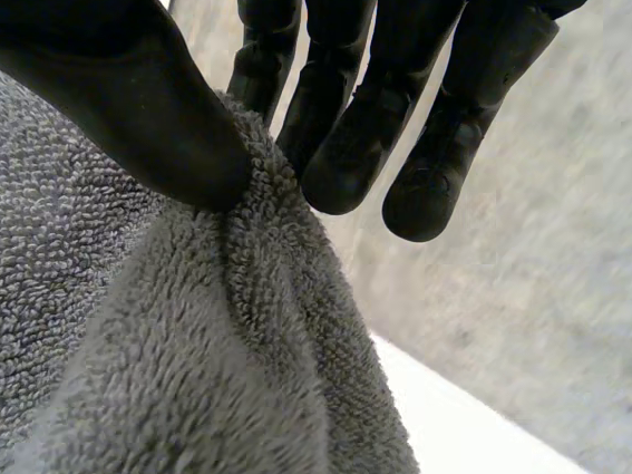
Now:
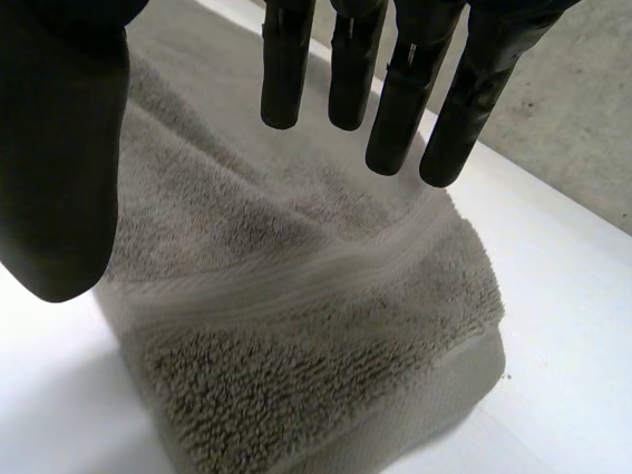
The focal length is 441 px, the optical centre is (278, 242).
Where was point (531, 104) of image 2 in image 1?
[466, 334]
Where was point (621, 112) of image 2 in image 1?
[550, 349]
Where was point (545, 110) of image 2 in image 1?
[480, 341]
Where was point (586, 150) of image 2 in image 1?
[527, 383]
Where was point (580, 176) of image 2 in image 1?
[527, 409]
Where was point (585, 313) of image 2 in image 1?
out of view
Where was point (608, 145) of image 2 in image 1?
[546, 380]
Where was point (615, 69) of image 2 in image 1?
[535, 309]
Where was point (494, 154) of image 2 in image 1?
[439, 384]
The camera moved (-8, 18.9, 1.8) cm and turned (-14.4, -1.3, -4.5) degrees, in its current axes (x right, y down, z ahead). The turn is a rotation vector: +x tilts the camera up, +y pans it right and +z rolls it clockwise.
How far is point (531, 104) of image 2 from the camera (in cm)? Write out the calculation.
Match in image 1: (466, 334)
Lens distortion: small
Without the rotation = (466, 334) rotated by (14.4, 1.3, 4.5) degrees = (470, 237)
Disparity in y = 237 - 104 = 133 px
Pixels from centre = 237 - 242 = -5 px
Depth = (focal length * move down - pixels from centre * move ahead) / disparity = (441 * 18.9 - (-5) * 1.8) / 133 = (8334.9 - (-9)) / 133 = 8343.9 / 133 = 62.7 cm
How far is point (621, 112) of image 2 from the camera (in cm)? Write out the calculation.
Match in image 1: (550, 349)
Lens distortion: small
Without the rotation = (550, 349) rotated by (14.4, 1.3, 4.5) degrees = (550, 258)
Disparity in y = 258 - 112 = 146 px
Pixels from centre = 258 - 242 = 16 px
Depth = (focal length * move down - pixels from centre * move ahead) / disparity = (441 * 18.9 - 16 * 1.8) / 146 = (8334.9 - 28.8) / 146 = 8306.1 / 146 = 56.9 cm
